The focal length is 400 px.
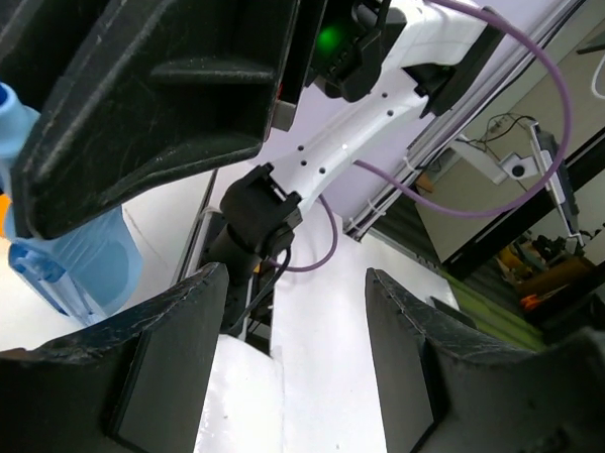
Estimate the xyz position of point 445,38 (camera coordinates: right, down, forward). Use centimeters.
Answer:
(12.9, -16.9, 35.4)

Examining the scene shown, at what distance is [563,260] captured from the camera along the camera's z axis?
3.71m

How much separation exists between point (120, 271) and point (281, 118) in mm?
73

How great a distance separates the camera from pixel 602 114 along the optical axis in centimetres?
279.8

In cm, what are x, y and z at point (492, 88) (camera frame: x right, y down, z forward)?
(30.7, -22.4, 63.4)

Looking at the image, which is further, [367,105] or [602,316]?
[602,316]

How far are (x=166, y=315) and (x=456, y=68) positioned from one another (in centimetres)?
42.4

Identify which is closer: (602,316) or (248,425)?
(248,425)

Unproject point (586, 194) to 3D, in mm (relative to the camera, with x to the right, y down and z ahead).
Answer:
(2424, -276, 3315)

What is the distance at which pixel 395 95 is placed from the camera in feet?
1.43

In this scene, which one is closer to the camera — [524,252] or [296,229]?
[296,229]

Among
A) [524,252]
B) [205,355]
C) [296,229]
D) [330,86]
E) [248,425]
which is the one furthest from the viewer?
[524,252]

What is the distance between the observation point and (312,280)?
2.078 feet

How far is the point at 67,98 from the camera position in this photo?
6.2cm

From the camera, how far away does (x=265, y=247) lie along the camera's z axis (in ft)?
1.45

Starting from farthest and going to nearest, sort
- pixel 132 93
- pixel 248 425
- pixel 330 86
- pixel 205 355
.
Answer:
pixel 248 425, pixel 330 86, pixel 205 355, pixel 132 93

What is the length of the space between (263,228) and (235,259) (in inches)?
2.92

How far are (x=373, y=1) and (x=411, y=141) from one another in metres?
0.50

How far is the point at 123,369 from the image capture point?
7.1 centimetres

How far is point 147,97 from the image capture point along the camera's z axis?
7.8 centimetres

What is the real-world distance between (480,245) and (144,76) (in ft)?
12.34

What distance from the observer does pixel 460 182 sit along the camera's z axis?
375.4cm

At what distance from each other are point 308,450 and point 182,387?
372 mm
